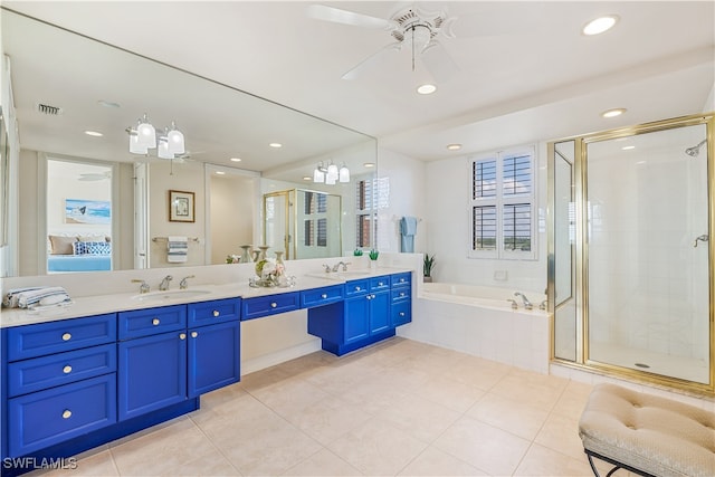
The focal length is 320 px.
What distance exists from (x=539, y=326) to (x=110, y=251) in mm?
3603

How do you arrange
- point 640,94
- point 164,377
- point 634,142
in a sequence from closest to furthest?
point 164,377
point 640,94
point 634,142

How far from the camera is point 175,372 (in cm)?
209

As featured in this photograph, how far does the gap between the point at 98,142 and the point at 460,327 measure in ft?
11.8

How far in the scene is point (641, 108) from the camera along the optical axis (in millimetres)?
2799

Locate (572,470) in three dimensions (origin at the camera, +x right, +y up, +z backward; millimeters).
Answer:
(1155, -1248, -1723)

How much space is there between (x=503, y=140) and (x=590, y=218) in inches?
51.0

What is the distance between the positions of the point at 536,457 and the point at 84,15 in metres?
3.61

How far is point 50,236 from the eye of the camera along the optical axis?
2.07 metres

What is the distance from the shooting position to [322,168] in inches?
148

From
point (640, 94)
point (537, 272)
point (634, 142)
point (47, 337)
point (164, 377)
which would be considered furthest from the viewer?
point (537, 272)

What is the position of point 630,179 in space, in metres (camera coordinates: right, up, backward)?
(2.87, 0.62, -3.37)

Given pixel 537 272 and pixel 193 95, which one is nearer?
pixel 193 95

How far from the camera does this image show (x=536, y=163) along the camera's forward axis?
13.1 ft

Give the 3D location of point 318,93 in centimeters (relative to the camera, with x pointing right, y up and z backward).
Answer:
(-34, 128, -283)

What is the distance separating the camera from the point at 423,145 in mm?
4113

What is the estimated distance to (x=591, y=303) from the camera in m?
3.27

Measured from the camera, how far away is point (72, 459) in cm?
181

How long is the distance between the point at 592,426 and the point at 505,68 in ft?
7.61

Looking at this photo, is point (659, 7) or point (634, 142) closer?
point (659, 7)

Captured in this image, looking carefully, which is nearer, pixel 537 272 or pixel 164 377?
pixel 164 377

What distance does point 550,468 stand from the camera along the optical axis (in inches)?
68.6

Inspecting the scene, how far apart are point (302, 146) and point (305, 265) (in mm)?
1282
